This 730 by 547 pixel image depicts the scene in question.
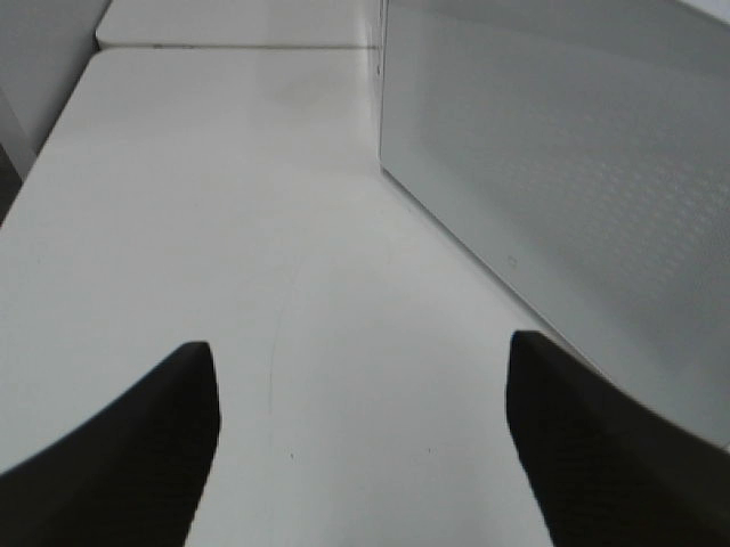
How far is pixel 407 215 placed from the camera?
0.517 meters

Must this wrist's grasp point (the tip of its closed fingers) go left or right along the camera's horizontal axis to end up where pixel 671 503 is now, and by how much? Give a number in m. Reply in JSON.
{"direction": "right", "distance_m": 0.034}

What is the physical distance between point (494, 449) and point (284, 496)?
5.48 inches

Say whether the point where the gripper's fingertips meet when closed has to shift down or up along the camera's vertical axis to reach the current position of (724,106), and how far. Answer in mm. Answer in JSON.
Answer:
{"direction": "up", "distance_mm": 96}

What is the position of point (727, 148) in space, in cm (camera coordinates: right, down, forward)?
(16.8, -4.6, 26.3)

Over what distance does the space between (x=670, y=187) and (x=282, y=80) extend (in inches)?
18.66

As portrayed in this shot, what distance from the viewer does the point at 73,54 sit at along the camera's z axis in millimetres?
668

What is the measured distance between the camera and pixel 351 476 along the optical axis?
36.3cm

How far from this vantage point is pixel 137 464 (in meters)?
0.082

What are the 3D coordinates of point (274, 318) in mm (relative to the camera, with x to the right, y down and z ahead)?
(-70, 55, 443)

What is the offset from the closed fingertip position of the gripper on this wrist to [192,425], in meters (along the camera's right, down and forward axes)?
(-0.031, 0.001, -0.016)

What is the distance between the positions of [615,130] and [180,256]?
34.9cm

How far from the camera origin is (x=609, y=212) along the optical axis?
1.103 ft

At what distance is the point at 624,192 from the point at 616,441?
0.275 metres

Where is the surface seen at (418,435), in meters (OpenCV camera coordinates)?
(0.037, 0.126, 0.380)

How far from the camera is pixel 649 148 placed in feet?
0.974

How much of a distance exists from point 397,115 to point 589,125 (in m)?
0.199

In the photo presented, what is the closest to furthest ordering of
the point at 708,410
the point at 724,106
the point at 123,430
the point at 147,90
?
the point at 123,430
the point at 724,106
the point at 708,410
the point at 147,90

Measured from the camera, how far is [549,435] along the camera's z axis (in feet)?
0.329

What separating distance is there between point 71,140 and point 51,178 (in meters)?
0.058

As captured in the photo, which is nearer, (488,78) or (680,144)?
(680,144)

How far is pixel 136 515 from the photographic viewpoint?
0.267 ft

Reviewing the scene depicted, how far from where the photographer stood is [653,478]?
6.8 centimetres

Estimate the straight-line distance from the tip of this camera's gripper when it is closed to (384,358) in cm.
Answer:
30.3

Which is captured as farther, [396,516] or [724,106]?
[396,516]

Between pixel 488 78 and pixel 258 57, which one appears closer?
pixel 488 78

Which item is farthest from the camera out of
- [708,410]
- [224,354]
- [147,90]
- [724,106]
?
[147,90]
